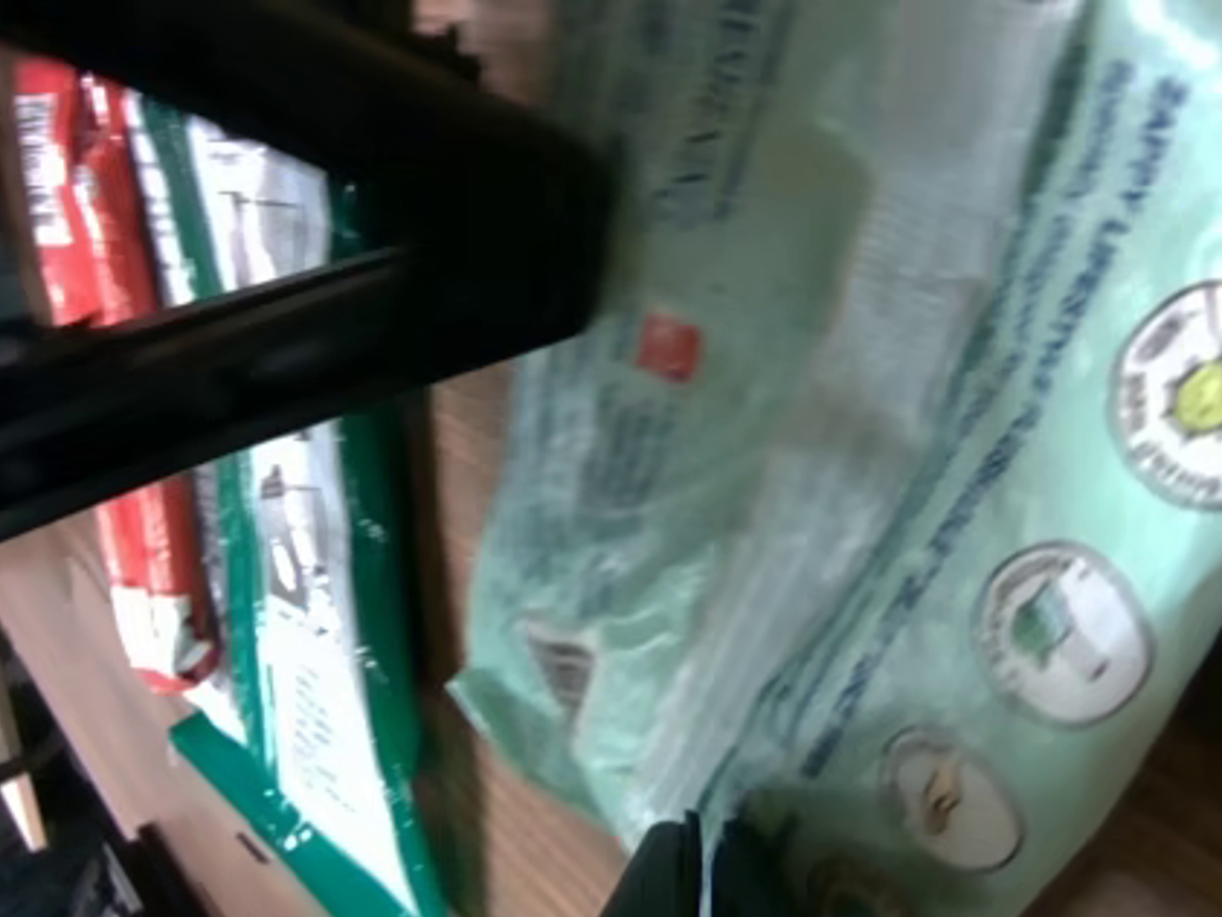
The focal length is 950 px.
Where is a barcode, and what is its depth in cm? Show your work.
Location: (33, 105)
Edges: (34, 97), (52, 244)
Apparent size = sqrt((52 - 34)^2 + (244 - 97)^2) = 148 px
True size: about 3.1 cm
Depth = focal length * true size / apparent size = 950 * 3.1 / 148 = 19.9 cm
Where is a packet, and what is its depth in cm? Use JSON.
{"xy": [872, 549], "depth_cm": 7.9}
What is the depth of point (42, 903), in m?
1.948
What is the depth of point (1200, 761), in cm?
8.3
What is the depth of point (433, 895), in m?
0.194
